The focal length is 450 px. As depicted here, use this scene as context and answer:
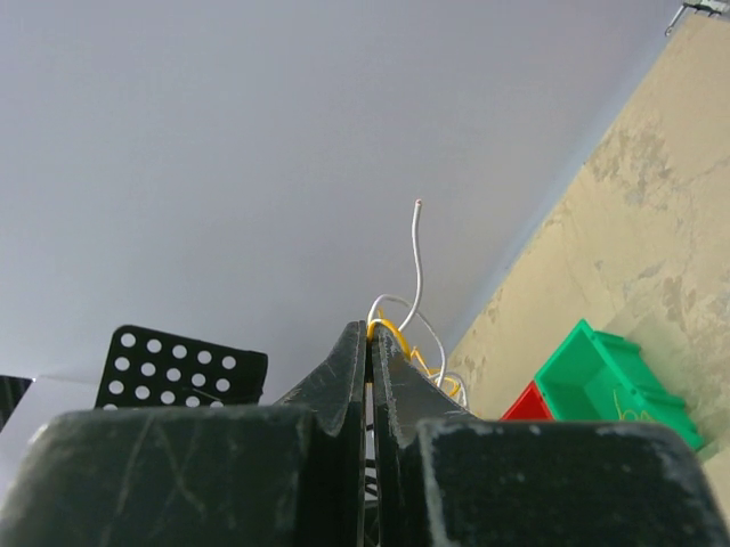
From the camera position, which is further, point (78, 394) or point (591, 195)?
point (78, 394)

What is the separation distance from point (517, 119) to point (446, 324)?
48.1cm

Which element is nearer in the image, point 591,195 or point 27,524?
point 27,524

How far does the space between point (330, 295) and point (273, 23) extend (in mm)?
531

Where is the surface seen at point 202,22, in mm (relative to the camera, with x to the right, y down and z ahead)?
(-251, -378, 649)

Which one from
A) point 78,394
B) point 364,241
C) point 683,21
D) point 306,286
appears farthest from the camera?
point 78,394

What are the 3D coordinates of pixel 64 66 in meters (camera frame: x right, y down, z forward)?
(-0.472, -0.326, 0.676)

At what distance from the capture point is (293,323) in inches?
40.54

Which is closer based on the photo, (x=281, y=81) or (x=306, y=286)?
(x=281, y=81)

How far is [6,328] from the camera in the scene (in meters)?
1.000

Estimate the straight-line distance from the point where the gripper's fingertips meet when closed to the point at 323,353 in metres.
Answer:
0.969

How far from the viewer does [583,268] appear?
2.363ft

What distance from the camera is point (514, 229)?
2.942 feet

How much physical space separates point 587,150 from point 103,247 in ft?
3.049

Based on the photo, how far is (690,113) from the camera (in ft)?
1.960

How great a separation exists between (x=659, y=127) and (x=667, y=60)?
0.106 metres

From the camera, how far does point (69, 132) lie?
0.739 metres

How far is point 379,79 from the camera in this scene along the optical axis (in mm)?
712

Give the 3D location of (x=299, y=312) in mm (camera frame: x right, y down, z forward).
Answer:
(-168, 73, 1010)

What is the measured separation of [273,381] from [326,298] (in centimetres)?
31.5

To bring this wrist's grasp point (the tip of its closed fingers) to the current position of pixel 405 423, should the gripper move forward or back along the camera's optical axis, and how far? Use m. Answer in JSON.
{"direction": "back", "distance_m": 0.079}

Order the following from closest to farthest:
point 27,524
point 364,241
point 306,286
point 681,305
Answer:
point 27,524 → point 681,305 → point 364,241 → point 306,286

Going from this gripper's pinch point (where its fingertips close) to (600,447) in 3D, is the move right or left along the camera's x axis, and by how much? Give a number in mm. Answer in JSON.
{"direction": "right", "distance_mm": 18}

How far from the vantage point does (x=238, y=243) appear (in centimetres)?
89.0

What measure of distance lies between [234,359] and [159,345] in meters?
0.129

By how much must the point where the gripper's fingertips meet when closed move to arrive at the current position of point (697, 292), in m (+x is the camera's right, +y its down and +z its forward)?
(0.388, -0.004, 0.381)

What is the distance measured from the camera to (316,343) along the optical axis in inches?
42.25
